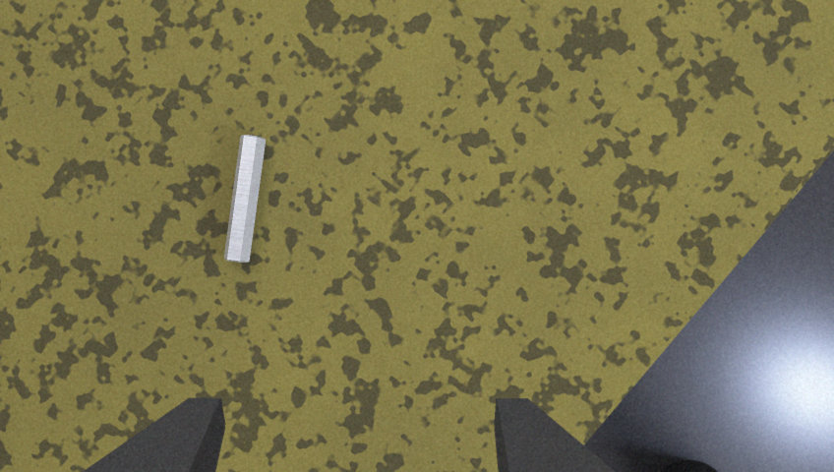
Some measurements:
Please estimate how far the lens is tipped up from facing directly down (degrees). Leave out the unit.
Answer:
2
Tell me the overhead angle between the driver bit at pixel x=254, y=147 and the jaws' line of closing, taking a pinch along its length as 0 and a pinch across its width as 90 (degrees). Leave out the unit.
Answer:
82
